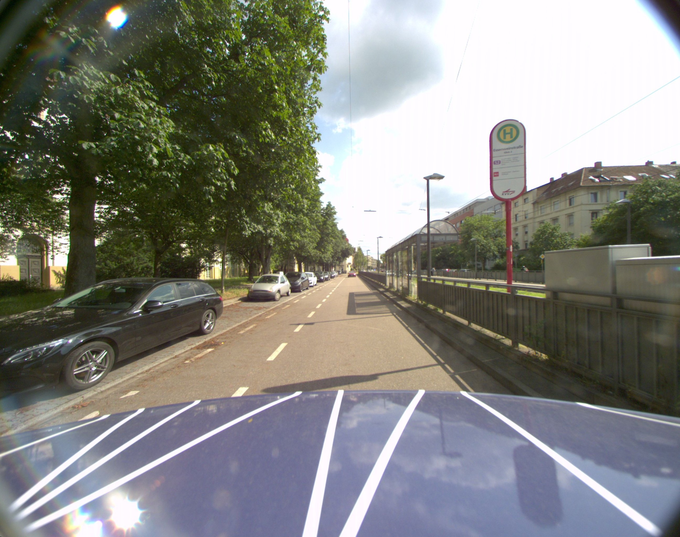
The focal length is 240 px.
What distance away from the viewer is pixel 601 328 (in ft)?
7.68

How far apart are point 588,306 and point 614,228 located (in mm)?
29090

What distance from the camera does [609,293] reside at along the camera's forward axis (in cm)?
234

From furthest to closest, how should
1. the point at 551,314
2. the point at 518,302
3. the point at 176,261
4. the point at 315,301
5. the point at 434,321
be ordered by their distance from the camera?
the point at 176,261 → the point at 315,301 → the point at 434,321 → the point at 518,302 → the point at 551,314

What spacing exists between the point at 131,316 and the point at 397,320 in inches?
257

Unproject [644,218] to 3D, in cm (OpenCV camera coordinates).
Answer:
(2505, -434, 1973)

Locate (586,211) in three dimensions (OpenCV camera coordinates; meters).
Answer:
(41.96, -10.13, 40.86)

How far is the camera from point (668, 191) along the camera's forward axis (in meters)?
19.5

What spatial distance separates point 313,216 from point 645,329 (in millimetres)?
20746

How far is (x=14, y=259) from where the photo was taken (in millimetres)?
18762

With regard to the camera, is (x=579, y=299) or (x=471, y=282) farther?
(x=471, y=282)

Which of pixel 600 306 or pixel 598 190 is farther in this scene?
pixel 598 190

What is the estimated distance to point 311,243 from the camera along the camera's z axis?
29194mm

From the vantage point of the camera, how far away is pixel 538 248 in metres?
27.2

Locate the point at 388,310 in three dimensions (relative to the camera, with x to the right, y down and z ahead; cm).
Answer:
(188, 158, 949)

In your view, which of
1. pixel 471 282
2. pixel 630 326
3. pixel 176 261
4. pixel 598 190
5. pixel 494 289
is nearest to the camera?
pixel 630 326

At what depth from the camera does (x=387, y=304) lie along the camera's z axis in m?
11.4

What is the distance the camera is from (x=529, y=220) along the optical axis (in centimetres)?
5254

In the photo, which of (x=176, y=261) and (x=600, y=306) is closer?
(x=600, y=306)

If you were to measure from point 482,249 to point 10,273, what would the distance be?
182ft

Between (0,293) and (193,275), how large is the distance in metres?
16.1

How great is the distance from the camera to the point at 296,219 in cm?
2001

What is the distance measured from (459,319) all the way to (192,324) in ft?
20.4
